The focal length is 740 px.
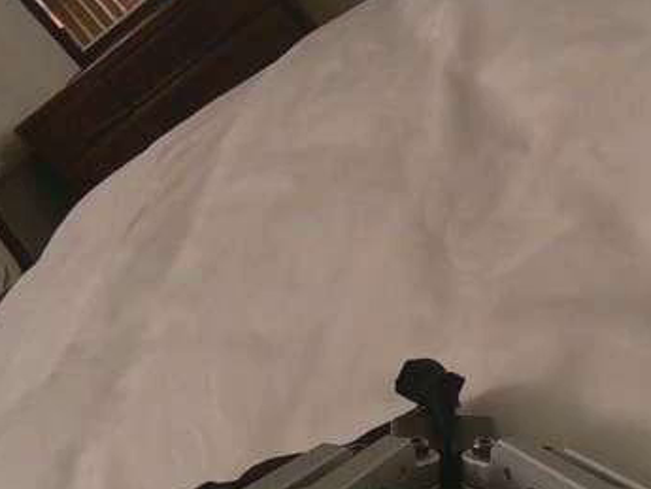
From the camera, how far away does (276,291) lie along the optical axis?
1.400 feet

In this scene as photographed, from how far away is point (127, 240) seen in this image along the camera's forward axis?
30.19 inches

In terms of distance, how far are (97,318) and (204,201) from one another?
184 millimetres

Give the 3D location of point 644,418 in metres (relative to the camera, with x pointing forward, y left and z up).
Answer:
(0.190, -0.086, -0.047)

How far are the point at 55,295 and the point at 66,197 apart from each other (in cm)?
244.8

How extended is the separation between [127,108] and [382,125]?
98.16 inches

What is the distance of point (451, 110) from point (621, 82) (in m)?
0.134

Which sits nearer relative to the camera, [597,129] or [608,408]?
[608,408]

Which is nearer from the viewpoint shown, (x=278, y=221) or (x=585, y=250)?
(x=585, y=250)

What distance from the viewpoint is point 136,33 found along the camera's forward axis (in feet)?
9.093

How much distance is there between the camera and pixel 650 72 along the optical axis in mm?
330

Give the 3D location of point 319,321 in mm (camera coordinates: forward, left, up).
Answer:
(371, 2, -39)

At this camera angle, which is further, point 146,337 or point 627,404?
point 146,337

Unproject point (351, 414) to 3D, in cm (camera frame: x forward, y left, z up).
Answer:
(30.2, -1.1, -7.0)

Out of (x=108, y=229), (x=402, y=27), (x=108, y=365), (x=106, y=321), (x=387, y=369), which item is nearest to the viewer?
(x=387, y=369)

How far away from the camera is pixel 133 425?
0.408 m

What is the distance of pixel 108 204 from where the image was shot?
1.133 metres

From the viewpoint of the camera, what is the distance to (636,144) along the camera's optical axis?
0.975 feet

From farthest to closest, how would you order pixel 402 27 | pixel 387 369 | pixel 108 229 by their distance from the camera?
pixel 108 229
pixel 402 27
pixel 387 369

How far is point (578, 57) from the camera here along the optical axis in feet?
1.286

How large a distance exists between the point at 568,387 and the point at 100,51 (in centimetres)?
327.4

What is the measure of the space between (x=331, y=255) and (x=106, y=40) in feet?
10.045

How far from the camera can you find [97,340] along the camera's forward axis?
21.95 inches
